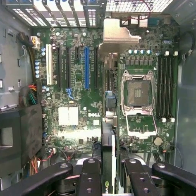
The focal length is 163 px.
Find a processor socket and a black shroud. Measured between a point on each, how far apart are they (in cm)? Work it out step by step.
Processor socket: pixel (138, 94), depth ≈ 37.1 cm
Black shroud: pixel (10, 134), depth ≈ 24.6 cm
Gap across the image ≈ 23.1 cm
Depth gap = 37.1 - 24.6 = 12.5 cm
Total distance = √(gap across the image² + depth gap²) = √(23.1² + 12.5²) = 26.3 cm
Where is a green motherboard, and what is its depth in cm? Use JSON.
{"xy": [72, 97], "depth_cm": 36.8}
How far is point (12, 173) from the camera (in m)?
0.278
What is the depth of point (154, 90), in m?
0.372
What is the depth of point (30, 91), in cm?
32.3
